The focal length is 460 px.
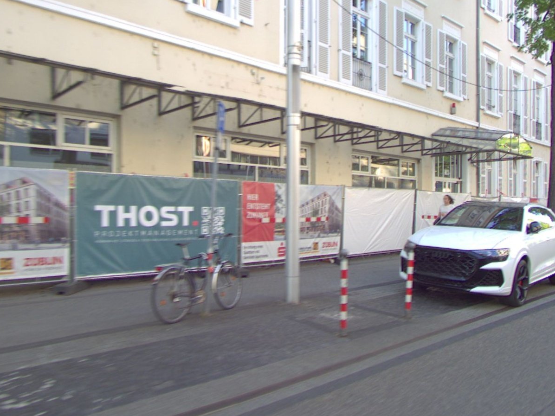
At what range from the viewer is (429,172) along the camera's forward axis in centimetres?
1667

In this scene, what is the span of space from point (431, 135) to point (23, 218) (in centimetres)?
1210

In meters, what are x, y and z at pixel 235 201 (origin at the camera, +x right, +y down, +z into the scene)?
(-0.92, -0.14, 9.79)

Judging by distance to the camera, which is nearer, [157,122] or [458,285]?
[458,285]

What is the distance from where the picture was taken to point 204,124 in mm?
10003

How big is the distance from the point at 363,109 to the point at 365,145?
1.05 metres

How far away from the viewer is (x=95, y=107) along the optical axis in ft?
27.7

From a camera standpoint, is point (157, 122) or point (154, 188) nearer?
point (154, 188)

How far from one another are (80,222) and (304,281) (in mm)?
4345

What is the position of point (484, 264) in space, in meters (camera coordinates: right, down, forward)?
(3.25, 0.86, 7.49)

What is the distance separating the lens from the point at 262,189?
10.3m

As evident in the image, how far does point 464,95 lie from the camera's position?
60.2ft

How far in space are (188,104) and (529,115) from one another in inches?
801

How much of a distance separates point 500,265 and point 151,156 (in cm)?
660

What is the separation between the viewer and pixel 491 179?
68.5 ft

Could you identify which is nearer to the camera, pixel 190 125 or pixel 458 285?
pixel 458 285

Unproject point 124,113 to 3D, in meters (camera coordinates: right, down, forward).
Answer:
(-3.01, -1.78, 8.84)

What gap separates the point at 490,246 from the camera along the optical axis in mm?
7658

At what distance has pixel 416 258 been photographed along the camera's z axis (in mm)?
6910

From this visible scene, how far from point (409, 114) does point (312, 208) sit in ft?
21.4

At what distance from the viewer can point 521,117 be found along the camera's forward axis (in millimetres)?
22943

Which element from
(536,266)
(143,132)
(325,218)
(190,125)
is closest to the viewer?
(536,266)

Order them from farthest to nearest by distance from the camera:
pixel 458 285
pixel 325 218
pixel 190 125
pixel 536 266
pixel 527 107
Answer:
pixel 527 107
pixel 325 218
pixel 190 125
pixel 536 266
pixel 458 285
